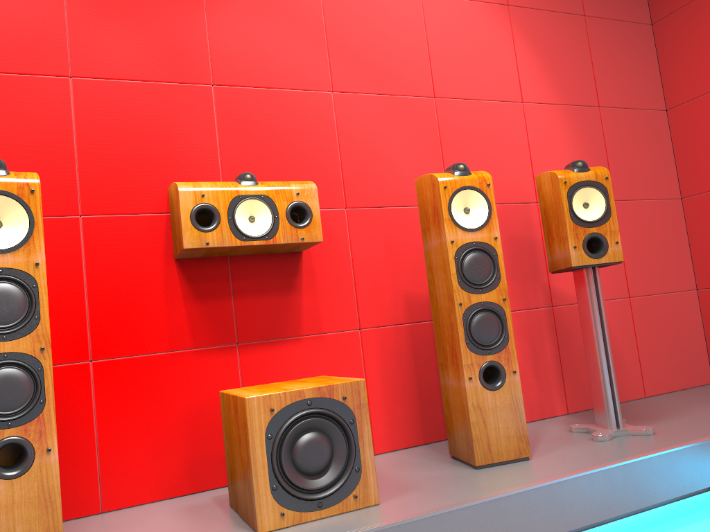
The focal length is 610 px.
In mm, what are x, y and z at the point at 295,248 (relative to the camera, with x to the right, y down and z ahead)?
(-225, -66, 2310)

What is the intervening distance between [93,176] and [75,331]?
1.78 ft

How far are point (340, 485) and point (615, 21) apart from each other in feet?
9.57

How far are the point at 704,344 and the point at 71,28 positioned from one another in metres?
3.31

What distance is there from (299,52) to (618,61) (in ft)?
6.00

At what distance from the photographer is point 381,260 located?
101 inches

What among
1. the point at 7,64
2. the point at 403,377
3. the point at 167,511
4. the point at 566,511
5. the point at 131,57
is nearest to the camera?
the point at 566,511

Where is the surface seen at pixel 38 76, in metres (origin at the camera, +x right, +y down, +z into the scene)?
(-1.10, -0.66, 2.13)

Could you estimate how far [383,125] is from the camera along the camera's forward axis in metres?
2.66

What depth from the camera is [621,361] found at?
3019mm

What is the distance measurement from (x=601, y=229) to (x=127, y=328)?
177 centimetres

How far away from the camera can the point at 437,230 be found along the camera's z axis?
85.3 inches

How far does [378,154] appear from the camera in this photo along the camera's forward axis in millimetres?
2629

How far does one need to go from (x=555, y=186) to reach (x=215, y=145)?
4.32 ft

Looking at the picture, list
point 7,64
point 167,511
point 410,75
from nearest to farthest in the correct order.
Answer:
point 167,511 < point 7,64 < point 410,75

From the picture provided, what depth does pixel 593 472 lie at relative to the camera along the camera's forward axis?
1865 millimetres

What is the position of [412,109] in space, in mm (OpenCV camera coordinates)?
(254, -697, 2729)

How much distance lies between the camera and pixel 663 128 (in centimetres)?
337

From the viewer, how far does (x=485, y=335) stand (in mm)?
2085

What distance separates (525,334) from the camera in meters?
2.81

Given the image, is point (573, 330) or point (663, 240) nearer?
point (573, 330)

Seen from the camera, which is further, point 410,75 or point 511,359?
point 410,75
